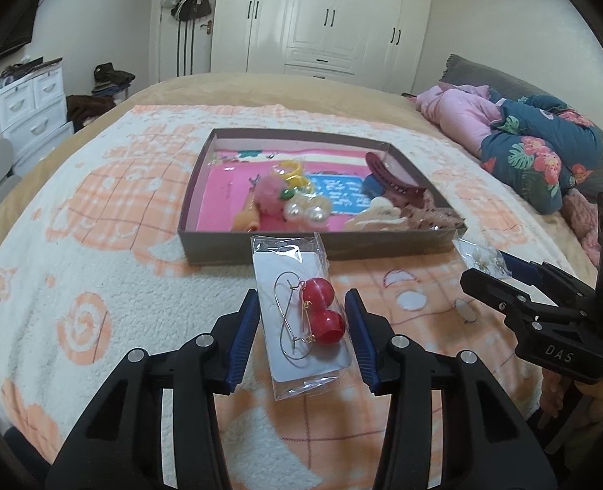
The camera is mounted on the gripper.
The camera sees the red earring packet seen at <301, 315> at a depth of 0.110 metres.
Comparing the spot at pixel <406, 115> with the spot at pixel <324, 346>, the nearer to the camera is the spot at pixel <324, 346>.
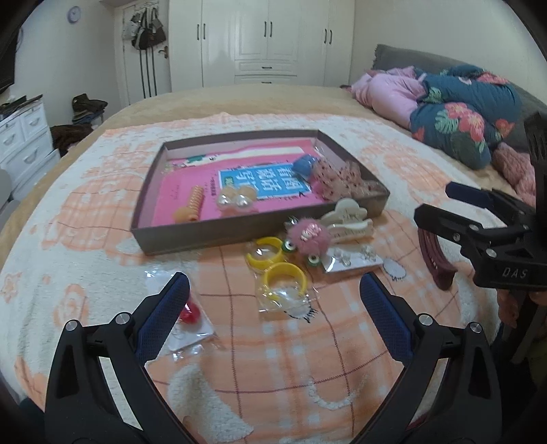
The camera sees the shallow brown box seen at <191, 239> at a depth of 0.196 metres.
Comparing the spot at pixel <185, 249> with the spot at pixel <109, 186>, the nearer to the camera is the spot at pixel <185, 249>.
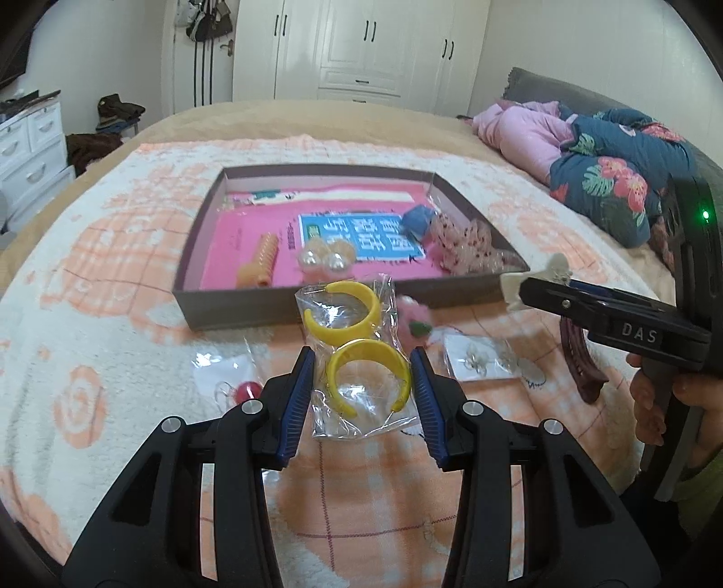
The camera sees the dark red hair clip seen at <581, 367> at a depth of 0.183 metres.
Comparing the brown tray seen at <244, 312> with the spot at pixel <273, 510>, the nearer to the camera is the spot at pixel <273, 510>.
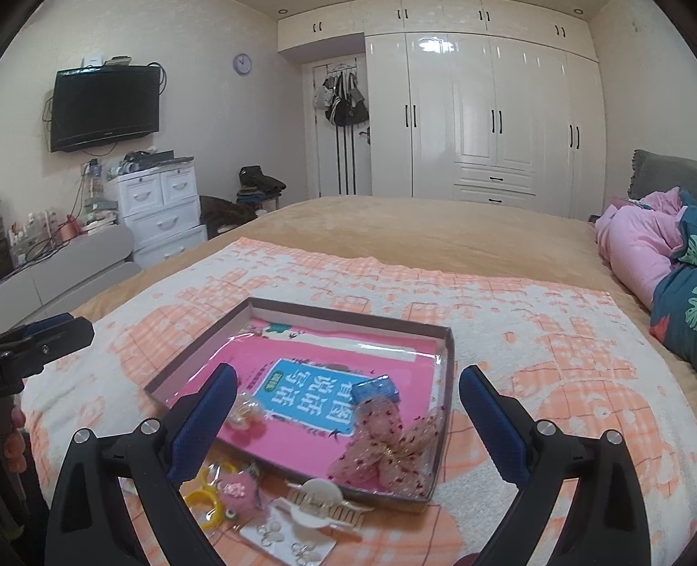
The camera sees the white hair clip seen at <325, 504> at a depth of 0.152 metres.
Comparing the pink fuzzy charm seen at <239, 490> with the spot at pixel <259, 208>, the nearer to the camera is the pink fuzzy charm seen at <239, 490>.
